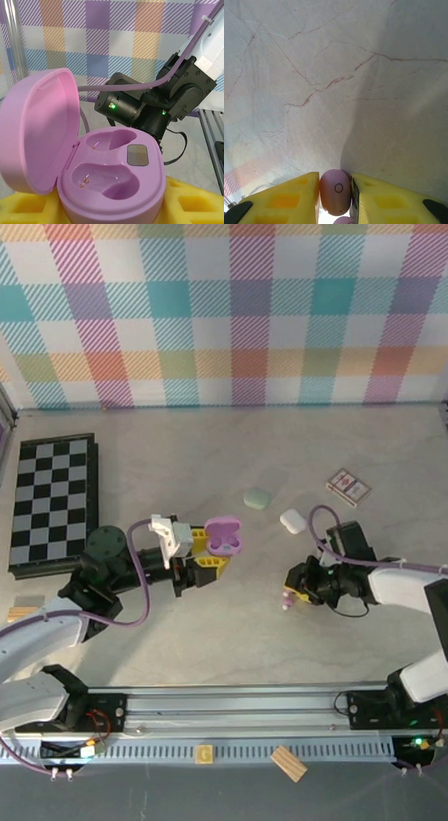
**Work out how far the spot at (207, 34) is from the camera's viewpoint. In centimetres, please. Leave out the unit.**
26.3

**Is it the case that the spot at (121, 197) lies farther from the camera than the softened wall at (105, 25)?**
Nope

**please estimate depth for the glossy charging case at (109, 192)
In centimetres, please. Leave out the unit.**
6.7

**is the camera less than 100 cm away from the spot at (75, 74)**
Yep

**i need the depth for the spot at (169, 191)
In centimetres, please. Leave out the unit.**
6.9

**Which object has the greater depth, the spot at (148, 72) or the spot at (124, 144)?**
spot at (148, 72)

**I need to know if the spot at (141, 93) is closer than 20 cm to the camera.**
Nope

